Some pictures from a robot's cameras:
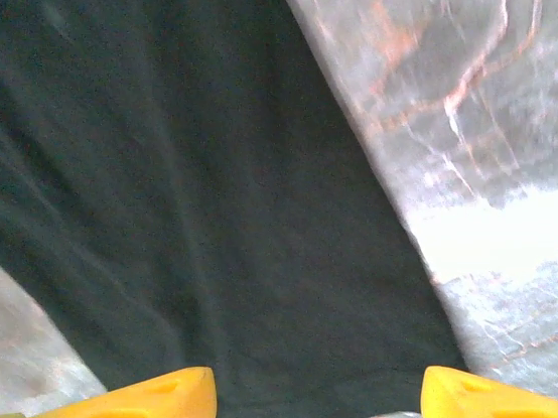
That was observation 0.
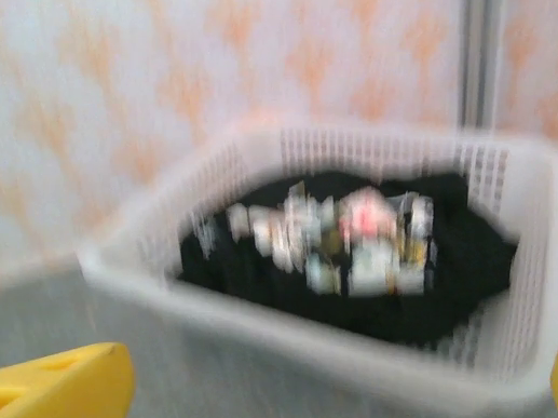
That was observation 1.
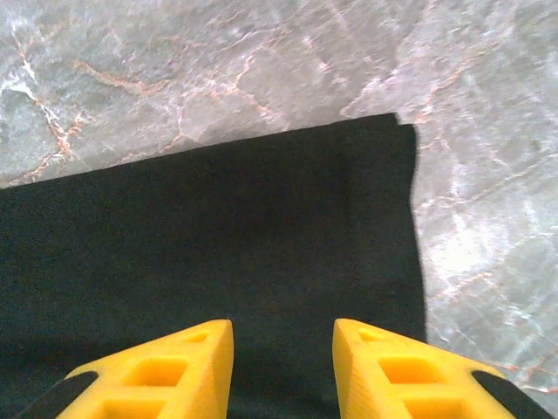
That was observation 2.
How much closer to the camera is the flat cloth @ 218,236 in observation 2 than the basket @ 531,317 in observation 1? 12.8 cm.
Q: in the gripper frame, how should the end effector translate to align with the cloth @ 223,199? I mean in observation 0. Left: 4.2 cm and up: 1.1 cm.
